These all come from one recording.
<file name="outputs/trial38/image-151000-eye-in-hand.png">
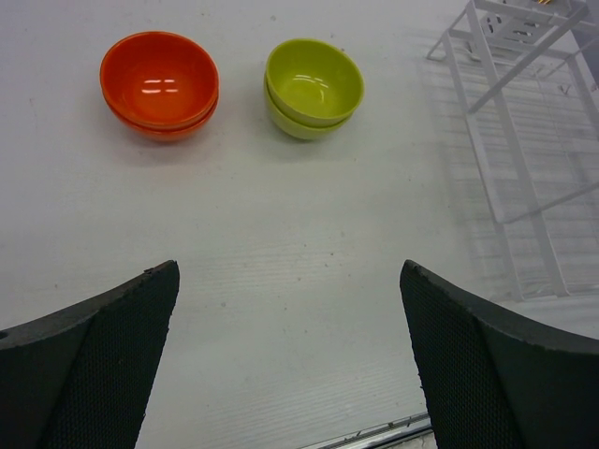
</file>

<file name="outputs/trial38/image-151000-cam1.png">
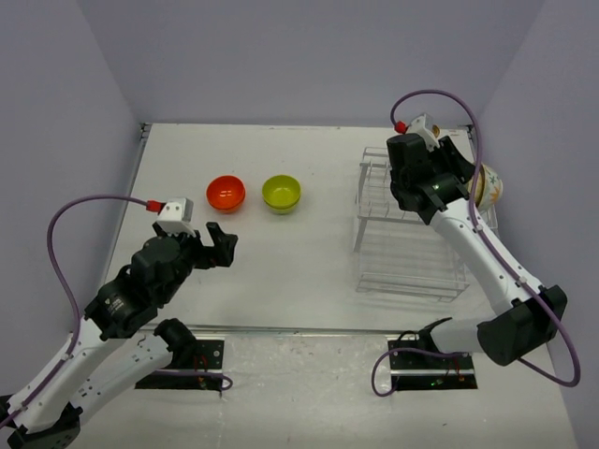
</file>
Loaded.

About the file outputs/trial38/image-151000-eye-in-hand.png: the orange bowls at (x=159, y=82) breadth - 11.3 cm
